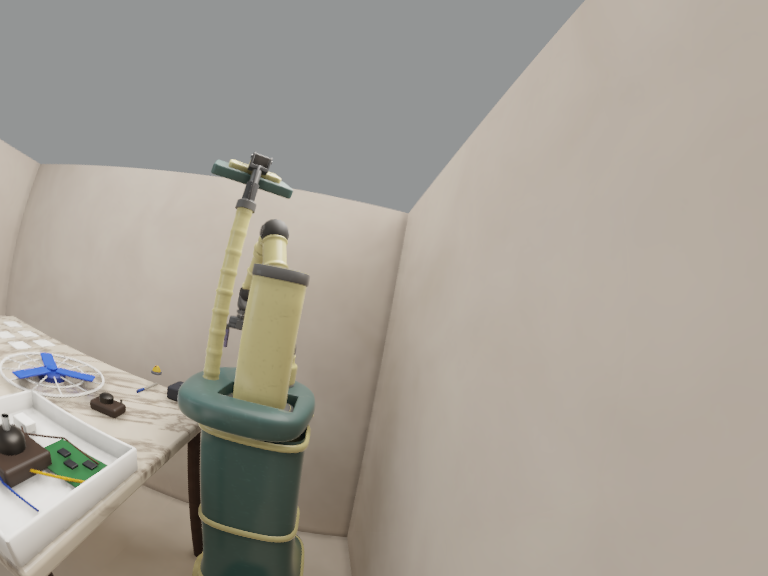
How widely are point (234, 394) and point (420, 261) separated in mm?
707

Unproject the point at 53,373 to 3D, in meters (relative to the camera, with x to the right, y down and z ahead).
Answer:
(-1.028, 0.266, 0.540)

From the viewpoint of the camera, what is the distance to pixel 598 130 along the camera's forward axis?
0.278m

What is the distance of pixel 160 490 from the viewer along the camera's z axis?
1.103 metres

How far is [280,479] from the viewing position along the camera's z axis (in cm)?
60.5

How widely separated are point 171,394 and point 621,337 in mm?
1162

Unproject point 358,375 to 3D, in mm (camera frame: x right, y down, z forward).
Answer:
(-114, 390, 1342)

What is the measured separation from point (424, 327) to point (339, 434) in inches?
31.09

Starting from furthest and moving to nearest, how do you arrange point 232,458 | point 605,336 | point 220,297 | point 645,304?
1. point 220,297
2. point 232,458
3. point 605,336
4. point 645,304

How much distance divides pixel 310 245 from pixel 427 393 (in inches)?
35.20

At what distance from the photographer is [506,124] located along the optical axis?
536 millimetres

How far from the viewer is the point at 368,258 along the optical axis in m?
1.391

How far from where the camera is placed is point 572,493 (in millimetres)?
220

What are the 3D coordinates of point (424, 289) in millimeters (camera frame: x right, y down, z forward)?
(121, 4, 925)

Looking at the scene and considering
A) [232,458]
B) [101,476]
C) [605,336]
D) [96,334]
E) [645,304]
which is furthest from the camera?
[96,334]

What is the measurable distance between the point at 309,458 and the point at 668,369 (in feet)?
4.732

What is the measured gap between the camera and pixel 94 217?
1.155 m

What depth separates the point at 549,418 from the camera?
11.63 inches

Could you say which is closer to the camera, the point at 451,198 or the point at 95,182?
the point at 451,198

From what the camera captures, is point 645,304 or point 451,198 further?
point 451,198

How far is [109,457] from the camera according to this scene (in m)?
0.395

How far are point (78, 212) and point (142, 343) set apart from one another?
92.3 cm

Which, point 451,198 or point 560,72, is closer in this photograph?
point 560,72
